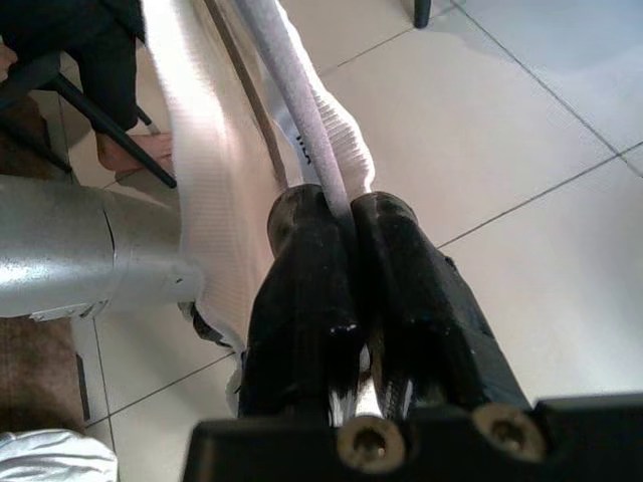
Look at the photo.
Of the spot at 39,375 and the spot at 127,110, the one nearer the lens is the spot at 39,375.
The spot at 445,173 is at a depth of 88.0 cm.
Of the spot at 412,26 and the spot at 147,351, the more remote from the camera is the spot at 412,26.
From the viewpoint of this photo, the spot at 620,89 is 83.7 cm away.
